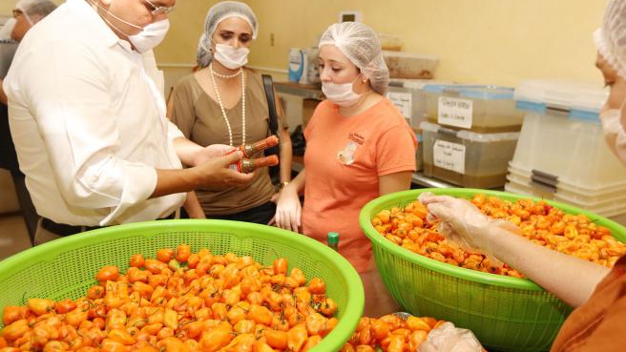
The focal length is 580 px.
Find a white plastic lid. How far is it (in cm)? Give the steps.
Location: (563, 93)
Edges: (515, 90), (607, 98)
Size in the image = sqrt((607 - 515)**2 + (98 - 90)**2) = 92 px
Actual size ~ 30.0 cm
Distance from the camera = focal length * actual size / size in the image = 580 * 30.0 / 92 = 189.1 cm
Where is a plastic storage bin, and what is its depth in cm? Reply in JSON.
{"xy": [583, 196], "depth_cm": 188.5}
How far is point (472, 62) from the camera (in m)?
2.672
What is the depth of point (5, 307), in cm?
102.6
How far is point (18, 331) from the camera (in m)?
0.976
